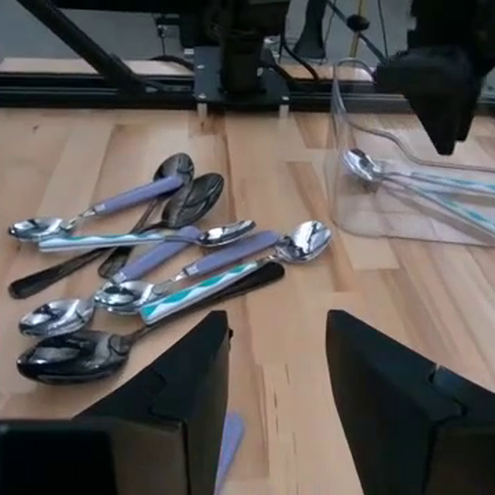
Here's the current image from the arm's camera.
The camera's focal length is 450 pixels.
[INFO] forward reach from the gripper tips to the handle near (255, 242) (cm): 26.9
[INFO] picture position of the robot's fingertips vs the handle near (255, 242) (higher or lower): lower
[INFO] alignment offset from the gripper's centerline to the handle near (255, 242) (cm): right 0.1; down 7.5
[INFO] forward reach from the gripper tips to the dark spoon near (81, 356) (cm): 13.9
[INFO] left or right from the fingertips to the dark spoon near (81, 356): left
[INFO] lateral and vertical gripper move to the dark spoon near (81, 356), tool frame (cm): left 11.0; down 10.4
